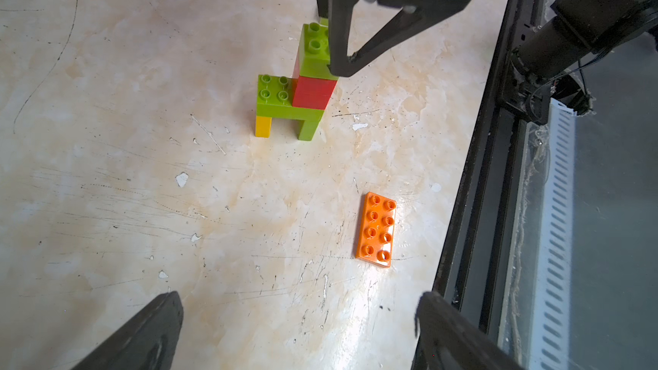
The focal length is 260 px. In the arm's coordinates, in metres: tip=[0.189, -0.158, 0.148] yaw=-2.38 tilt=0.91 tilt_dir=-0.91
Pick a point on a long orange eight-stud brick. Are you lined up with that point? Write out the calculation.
Long orange eight-stud brick: pixel (377, 227)
Spot straight below the gripper: (272, 298)
Gap right in the picture: about 0.100 m
Gap up in the picture: about 0.059 m
Picture right, in the arm's axes = (cos(yaw), sin(yaw)) = (cos(-2.38), sin(-2.38)) = (-0.724, -0.690)
Picture up, in the arm's axes = (-sin(yaw), cos(yaw)) = (0.690, -0.724)
Move = gap right * picture right + gap up * picture up = 0.100 * (-0.724, -0.690) + 0.059 * (0.690, -0.724) = (-0.032, -0.112) m
Target = tip + move = (0.189, -0.158) + (-0.032, -0.112) = (0.157, -0.270) m
Length of the move = sqrt((-0.032)^2 + (-0.112)^2) = 0.116 m
Lined up (within 0.02 m)? 0.116 >= 0.02, so no
